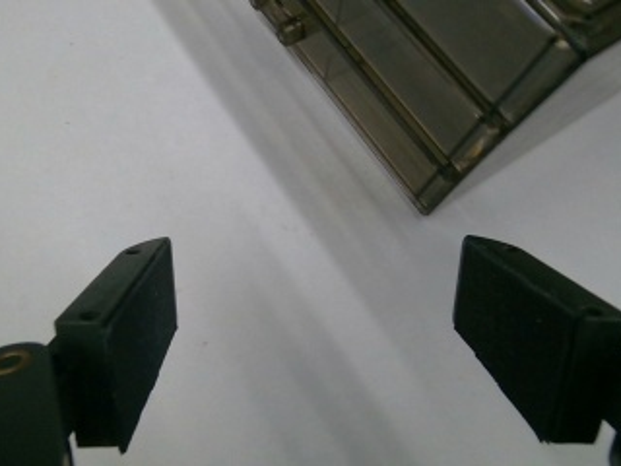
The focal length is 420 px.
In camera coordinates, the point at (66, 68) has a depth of 8.0 inches.
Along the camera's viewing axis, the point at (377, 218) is 7.5 inches out.
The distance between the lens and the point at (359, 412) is 6.5 inches.
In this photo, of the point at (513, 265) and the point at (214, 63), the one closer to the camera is the point at (513, 265).
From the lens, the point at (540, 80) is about 4.4 inches away.
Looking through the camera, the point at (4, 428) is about 1.9 inches away.
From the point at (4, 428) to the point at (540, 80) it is 5.1 inches.
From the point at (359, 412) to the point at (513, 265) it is 4.1 inches.
